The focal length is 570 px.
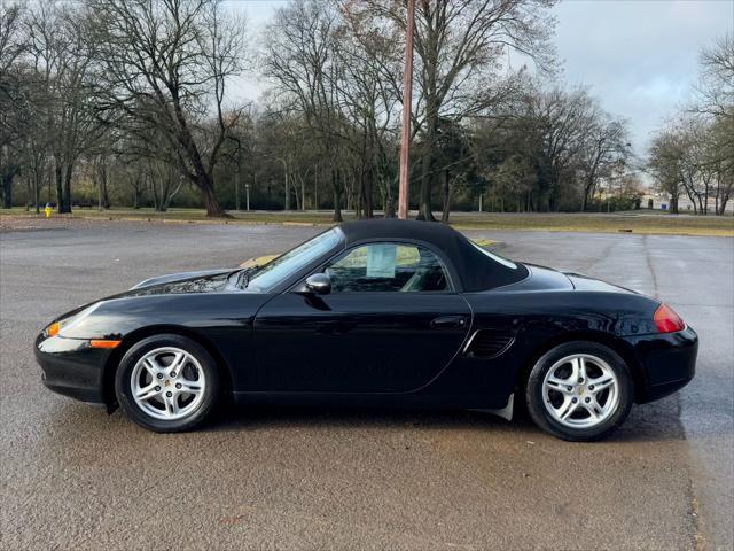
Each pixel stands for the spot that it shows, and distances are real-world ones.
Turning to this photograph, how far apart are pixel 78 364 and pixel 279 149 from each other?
44.9 meters

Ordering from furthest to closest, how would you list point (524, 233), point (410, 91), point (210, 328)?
point (524, 233) > point (410, 91) > point (210, 328)

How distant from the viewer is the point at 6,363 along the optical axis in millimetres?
4969

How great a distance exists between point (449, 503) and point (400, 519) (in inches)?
11.4

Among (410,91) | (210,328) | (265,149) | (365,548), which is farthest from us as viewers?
(265,149)

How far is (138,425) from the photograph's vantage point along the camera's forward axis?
3648 millimetres

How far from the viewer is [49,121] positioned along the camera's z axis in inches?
1352

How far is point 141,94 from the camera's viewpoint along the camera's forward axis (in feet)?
121

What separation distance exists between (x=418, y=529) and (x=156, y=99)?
39.7 m

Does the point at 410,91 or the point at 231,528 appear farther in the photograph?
the point at 410,91

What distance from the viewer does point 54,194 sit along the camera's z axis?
7075 cm

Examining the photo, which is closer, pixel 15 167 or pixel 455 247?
pixel 455 247

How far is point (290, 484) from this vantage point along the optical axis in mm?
3000

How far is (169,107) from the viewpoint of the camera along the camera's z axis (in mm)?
38531

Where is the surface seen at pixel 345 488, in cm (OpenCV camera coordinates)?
(-11, 110, 298)

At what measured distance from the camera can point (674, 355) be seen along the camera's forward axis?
3.63 meters

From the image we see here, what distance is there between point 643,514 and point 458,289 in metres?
1.54

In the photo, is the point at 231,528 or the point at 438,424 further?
the point at 438,424

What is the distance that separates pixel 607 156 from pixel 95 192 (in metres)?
65.8

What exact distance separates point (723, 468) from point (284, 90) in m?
37.9

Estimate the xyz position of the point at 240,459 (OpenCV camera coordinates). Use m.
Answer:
(-0.72, 1.04, 3.26)

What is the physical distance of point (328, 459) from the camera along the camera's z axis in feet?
10.8

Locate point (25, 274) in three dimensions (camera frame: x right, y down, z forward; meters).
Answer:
(-6.42, -0.01, 10.80)
